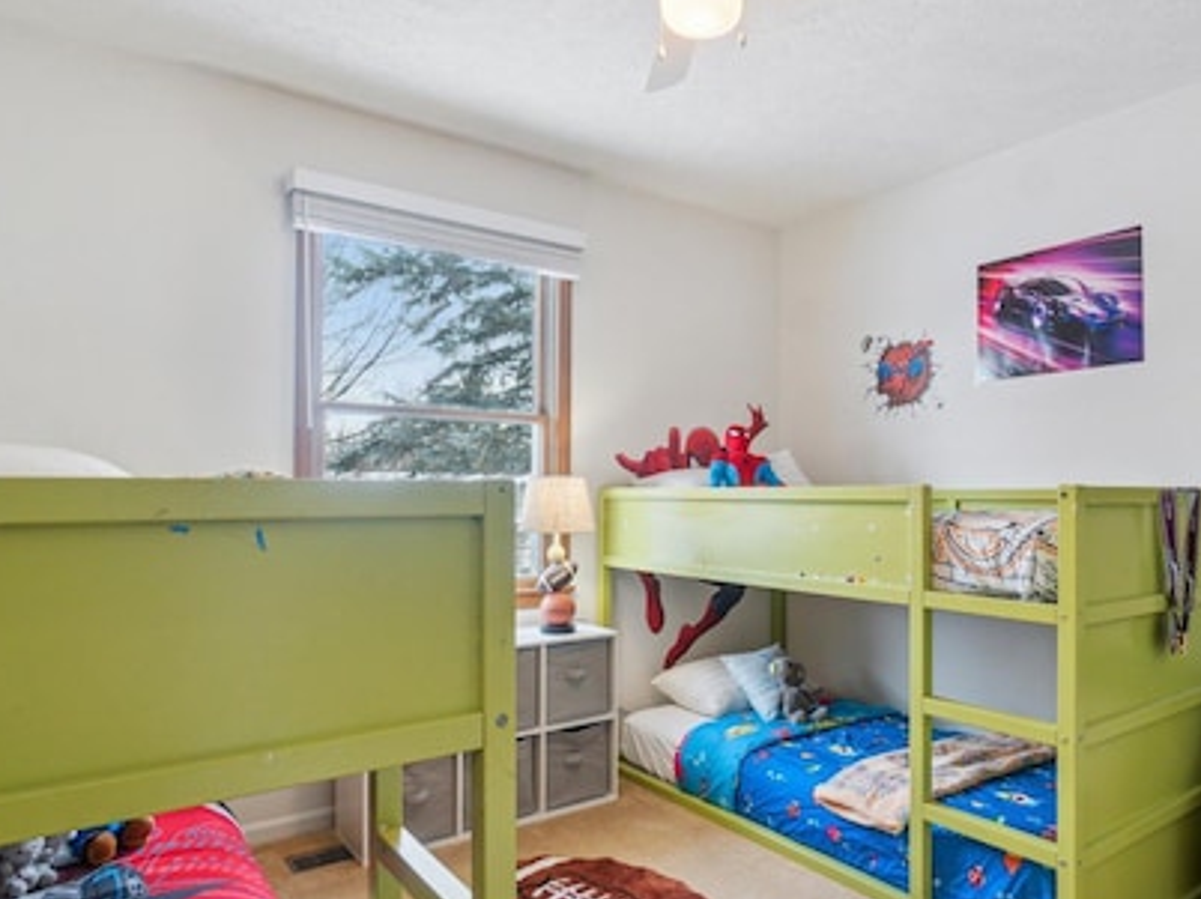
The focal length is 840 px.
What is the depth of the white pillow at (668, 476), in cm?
365.2
